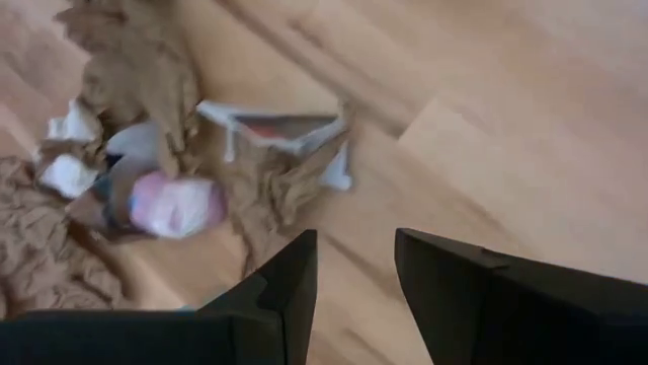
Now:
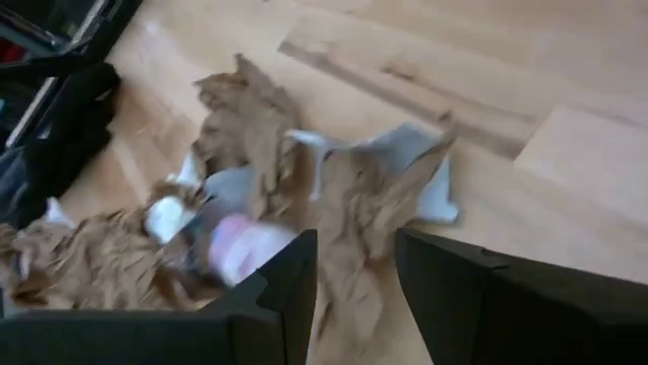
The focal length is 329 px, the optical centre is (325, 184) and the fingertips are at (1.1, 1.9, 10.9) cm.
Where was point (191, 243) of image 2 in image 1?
[105, 201]
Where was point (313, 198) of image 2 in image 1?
[226, 159]
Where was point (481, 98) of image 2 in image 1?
[376, 77]
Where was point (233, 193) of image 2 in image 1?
[139, 149]
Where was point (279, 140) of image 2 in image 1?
[181, 95]
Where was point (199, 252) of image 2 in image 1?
[116, 208]
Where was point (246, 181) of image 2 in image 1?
[150, 138]
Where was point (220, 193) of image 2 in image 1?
[126, 152]
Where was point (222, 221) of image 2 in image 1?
[135, 181]
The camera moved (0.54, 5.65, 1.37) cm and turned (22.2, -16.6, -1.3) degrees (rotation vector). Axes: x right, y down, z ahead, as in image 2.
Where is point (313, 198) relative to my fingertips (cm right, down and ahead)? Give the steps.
Match in image 1: (226, 159)
Lens distortion: small
Without the rotation = (226, 159) rotated by (-22.2, 16.6, 1.3) degrees = (322, 288)
Parallax in y = 288 - 198 = 90 px
Pixels from centre = 288 - 184 = 104 px
Depth = (focal length * move down - pixels from centre * move ahead) / parallax = (329 * 5.65 - 104 * 1.37) / 90 = (1858.85 - 142.48) / 90 = 1716.37 / 90 = 19.1 cm
Right of the camera = (x - centre x) * depth / focal length = (313 - 325) * 19.1 / 329 = -0.7 cm
Down from the camera = (y - centre y) * depth / focal length = (198 - 184) * 19.1 / 329 = 0.8 cm
From the fingertips = (right, down, depth) - fingertips = (-0.7, 0.8, 19.1) - (1.1, 1.9, 10.9) = (-1.8, -1.1, 8.2) cm
Between the fingers? no
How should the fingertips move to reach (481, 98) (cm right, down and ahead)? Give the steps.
Match in image 1: (376, 77)
Lens distortion: small
Without the rotation = (376, 77) rotated by (-22.2, 16.6, 1.3) degrees = (478, 208)
Parallax in y = 208 - 98 = 110 px
Pixels from centre = 208 - 184 = 24 px
Depth = (focal length * move down - pixels from centre * move ahead) / parallax = (329 * 5.65 - 24 * 1.37) / 110 = (1858.85 - 32.88) / 110 = 1825.97 / 110 = 16.6 cm
Right of the camera = (x - centre x) * depth / focal length = (481 - 325) * 16.6 / 329 = 7.9 cm
Down from the camera = (y - centre y) * depth / focal length = (98 - 184) * 16.6 / 329 = -4.3 cm
From the fingertips = (right, down, depth) - fingertips = (7.9, -4.3, 16.6) - (1.1, 1.9, 10.9) = (6.8, -6.2, 5.7) cm
Between the fingers? no
